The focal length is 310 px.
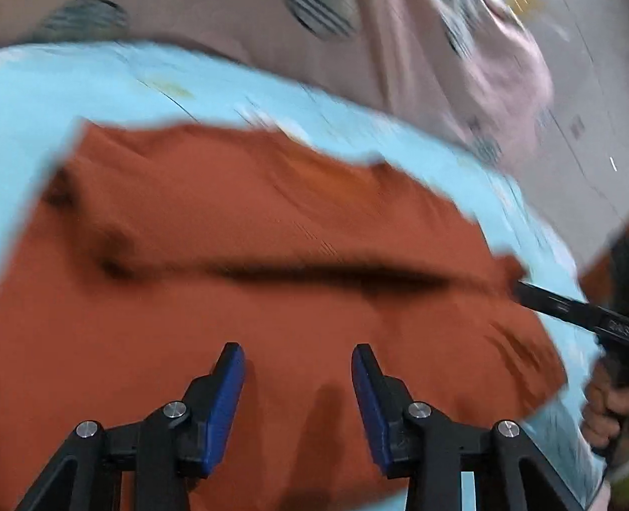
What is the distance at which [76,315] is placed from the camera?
0.384 feet

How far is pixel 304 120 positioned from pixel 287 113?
0.024 metres

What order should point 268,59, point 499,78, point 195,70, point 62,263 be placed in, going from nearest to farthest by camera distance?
point 62,263, point 195,70, point 268,59, point 499,78

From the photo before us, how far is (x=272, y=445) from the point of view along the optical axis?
0.125 metres

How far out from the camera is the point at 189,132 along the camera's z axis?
0.790 ft

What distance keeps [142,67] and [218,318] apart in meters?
0.310

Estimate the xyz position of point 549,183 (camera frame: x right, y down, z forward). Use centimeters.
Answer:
(125.1, -39.3, 125.8)

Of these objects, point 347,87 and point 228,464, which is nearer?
point 228,464

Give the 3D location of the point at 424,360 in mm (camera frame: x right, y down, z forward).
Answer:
(73, 68, 187)

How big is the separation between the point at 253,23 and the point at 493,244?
1.539 ft

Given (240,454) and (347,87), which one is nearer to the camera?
(240,454)

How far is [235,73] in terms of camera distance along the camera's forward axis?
0.343m

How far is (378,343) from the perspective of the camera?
188 mm

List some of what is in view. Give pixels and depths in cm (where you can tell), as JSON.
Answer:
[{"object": "pink patterned blanket", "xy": [214, 9], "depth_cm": 28.8}, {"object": "light blue sheet", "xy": [23, 99]}, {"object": "rust-orange garment", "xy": [256, 245]}]

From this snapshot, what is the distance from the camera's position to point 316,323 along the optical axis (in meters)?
0.183

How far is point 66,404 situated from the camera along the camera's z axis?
0.090 meters

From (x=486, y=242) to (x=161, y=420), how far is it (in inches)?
16.64

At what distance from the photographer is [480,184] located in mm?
564
